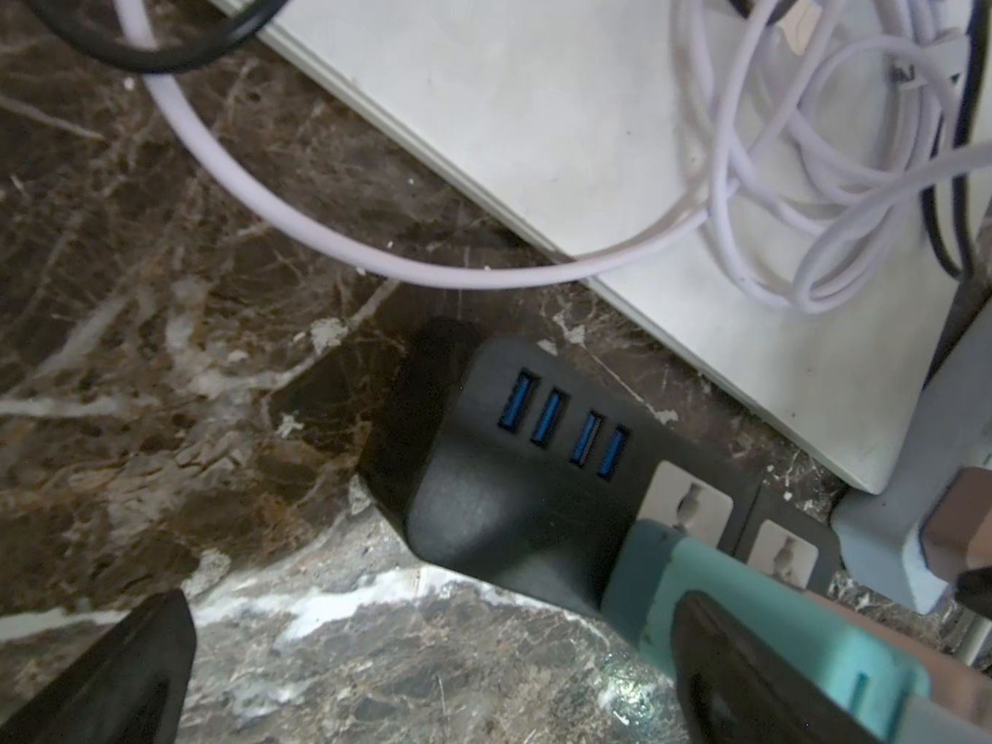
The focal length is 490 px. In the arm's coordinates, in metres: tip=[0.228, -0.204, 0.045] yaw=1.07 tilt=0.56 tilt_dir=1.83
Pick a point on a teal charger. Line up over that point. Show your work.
Teal charger: at (864, 672)
Where the gripper would land: (369, 536)
Error right in the image ≈ 0.063 m
Error up in the image ≈ -0.001 m
Image right, in the arm's axes = (cos(yaw), sin(yaw)) = (cos(1.07), sin(1.07)) = (0.480, 0.877)
Image up, in the arm's axes = (-sin(yaw), cos(yaw)) = (-0.877, 0.480)
Move = error right · image right + error up · image up = 0.063 · (0.480, 0.877) + (-0.001) · (-0.877, 0.480) = (0.031, 0.055) m
Goal = tip + move = (0.228, -0.204) + (0.031, 0.055) = (0.259, -0.149) m
Length of the move = √(0.031² + 0.055²) = 0.063 m
Lined up before moving (within 0.02 m)? 0.063 ≥ 0.02, so no
